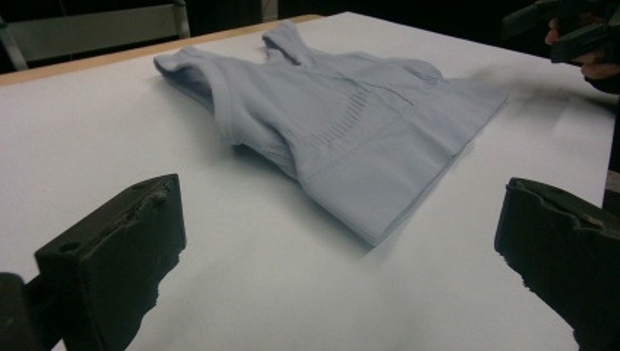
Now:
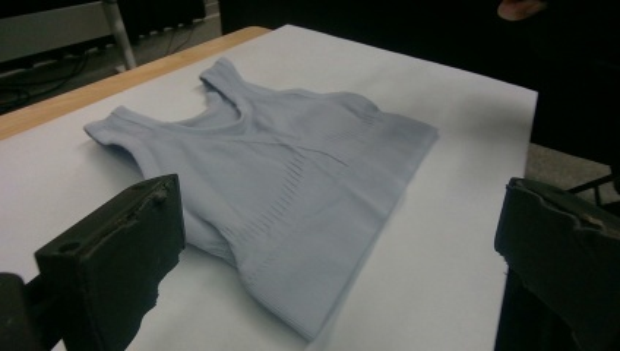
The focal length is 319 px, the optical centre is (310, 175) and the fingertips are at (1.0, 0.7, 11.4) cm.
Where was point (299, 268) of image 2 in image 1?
[360, 179]
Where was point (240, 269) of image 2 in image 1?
[299, 169]
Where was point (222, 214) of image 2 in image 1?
[284, 120]
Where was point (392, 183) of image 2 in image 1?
[460, 129]
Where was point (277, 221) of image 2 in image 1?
[338, 138]
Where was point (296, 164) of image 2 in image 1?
[359, 96]
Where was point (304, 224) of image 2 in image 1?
[367, 145]
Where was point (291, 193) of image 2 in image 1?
[354, 119]
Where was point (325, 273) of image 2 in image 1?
[388, 190]
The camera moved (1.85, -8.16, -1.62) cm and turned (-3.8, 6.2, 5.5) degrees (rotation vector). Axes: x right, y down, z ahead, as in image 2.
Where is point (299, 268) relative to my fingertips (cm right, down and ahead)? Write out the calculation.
Match in image 1: (360, 179)
Lens distortion: small
Without the rotation = (360, 179) rotated by (3.8, -6.2, -5.5) degrees = (324, 155)
Disparity in y = 155 − 268 = -113 px
Pixels from centre = 155 − 175 = -20 px
Depth = (focal length × move down − pixels from centre × move ahead) / disparity = (319 × (-8.16) − (-20) × (-1.62)) / (-113) = (-2603.04 − 32.4) / (-113) = -2635.44 / (-113) = 23.3 cm
Right of the camera = (x − centre x) × depth / focal length = (299 − 310) × 23.3 / 319 = -0.8 cm
Down from the camera = (y − centre y) × depth / focal length = (268 − 175) × 23.3 / 319 = 6.8 cm
From the fingertips = (right, down, depth) − fingertips = (-0.8, 6.8, 23.3) − (1.0, 0.7, 11.4) = (-1.8, 6.1, 11.9) cm
Would the fingertips close on that exact spot? no
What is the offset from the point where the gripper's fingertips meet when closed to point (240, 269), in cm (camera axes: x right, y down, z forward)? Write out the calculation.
Match in image 1: (299, 169)
Lens distortion: small
Without the rotation = (299, 169) rotated by (3.8, -6.2, -5.5) degrees = (263, 150)
Disparity in y = 150 − 269 = -119 px
Pixels from centre = 150 − 175 = -25 px
Depth = (focal length × move down − pixels from centre × move ahead) / disparity = (319 × (-8.16) − (-25) × (-1.62)) / (-119) = (-2603.04 − 40.5) / (-119) = -2643.54 / (-119) = 22.2 cm
Right of the camera = (x − centre x) × depth / focal length = (240 − 310) × 22.2 / 319 = -4.9 cm
Down from the camera = (y − centre y) × depth / focal length = (269 − 175) × 22.2 / 319 = 6.5 cm
From the fingertips = (right, down, depth) − fingertips = (-4.9, 6.5, 22.2) − (1.0, 0.7, 11.4) = (-5.9, 5.8, 10.8) cm
Would the fingertips close on that exact spot? no
